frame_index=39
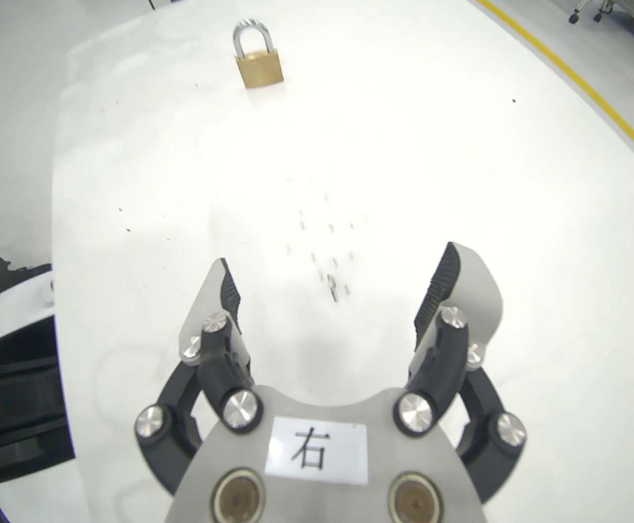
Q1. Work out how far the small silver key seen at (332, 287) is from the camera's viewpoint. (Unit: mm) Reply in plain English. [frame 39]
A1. The distance from the camera to the small silver key seen at (332, 287) is 176 millimeters.

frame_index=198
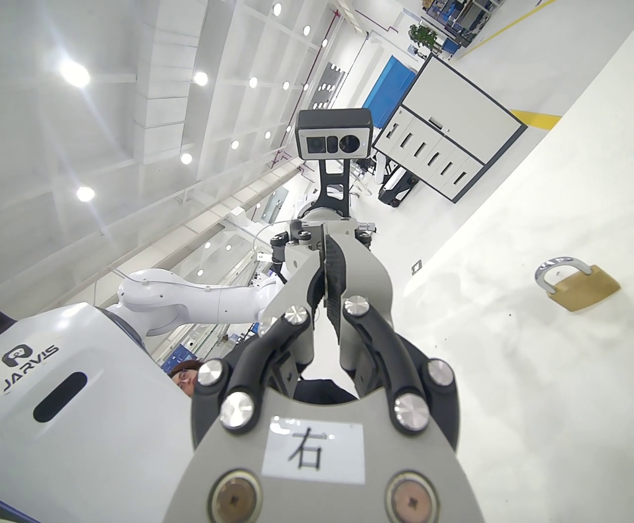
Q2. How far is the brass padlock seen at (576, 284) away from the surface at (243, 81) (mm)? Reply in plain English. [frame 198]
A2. Going straight from the brass padlock seen at (576, 284) to the surface at (243, 81) covers 4757 millimeters.

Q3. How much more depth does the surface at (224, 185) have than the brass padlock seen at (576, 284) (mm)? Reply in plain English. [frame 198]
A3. Along the optical axis, the surface at (224, 185) is offset behind the brass padlock seen at (576, 284) by 4698 millimeters.

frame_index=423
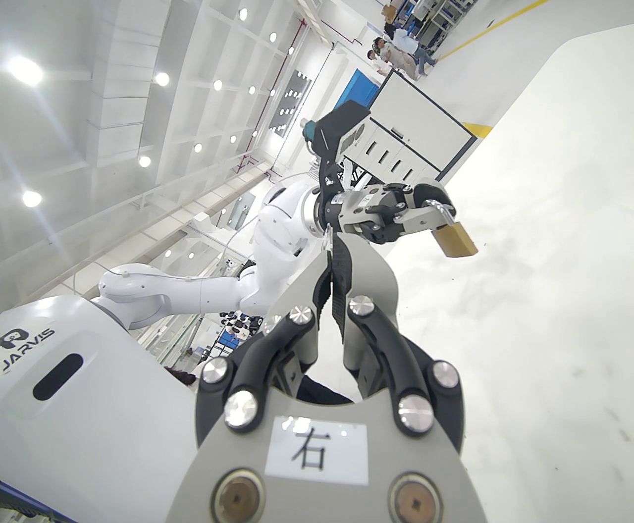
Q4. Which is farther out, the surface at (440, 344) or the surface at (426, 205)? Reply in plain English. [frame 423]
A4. Of the surface at (440, 344) and the surface at (426, 205), the one farther from the camera is the surface at (440, 344).

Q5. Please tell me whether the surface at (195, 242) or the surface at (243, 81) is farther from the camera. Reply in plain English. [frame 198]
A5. Comparing how far the surface at (195, 242) and the surface at (243, 81) are from the camera, the farther is the surface at (195, 242).

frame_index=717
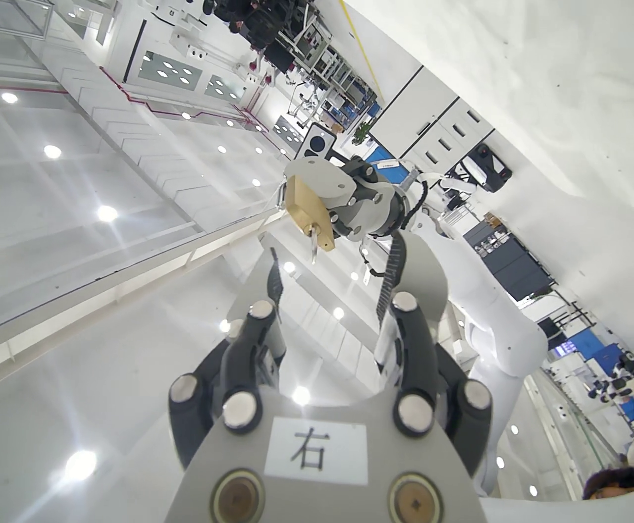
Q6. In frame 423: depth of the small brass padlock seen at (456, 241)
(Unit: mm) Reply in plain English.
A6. Seen from the camera, the small brass padlock seen at (456, 241) lies at a depth of 228 millimeters.

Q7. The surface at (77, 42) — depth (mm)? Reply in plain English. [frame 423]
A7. The surface at (77, 42) lies at roughly 1948 millimeters from the camera.

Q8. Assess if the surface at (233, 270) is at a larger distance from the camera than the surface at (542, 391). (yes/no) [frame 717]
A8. no

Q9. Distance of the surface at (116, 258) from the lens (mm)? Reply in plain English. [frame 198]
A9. From where the picture was taken, the surface at (116, 258) is about 3561 millimeters away.

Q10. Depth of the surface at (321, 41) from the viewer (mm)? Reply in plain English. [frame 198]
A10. Measured from the camera, the surface at (321, 41) is 4920 millimeters away.

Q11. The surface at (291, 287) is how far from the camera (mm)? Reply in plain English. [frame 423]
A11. The surface at (291, 287) lies at roughly 104 millimeters from the camera.

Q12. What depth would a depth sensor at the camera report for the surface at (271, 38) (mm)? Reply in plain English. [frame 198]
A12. In camera coordinates, the surface at (271, 38) has a depth of 3683 millimeters.

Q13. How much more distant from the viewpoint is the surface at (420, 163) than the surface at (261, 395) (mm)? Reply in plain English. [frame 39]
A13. The surface at (420, 163) sits deeper in the scene than the surface at (261, 395), by 142 millimeters.

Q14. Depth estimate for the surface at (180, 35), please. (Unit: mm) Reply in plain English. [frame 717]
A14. The camera is separated from the surface at (180, 35) by 3851 millimeters.

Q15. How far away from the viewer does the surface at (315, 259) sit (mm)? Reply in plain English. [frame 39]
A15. The surface at (315, 259) appears at a camera distance of 183 millimeters.

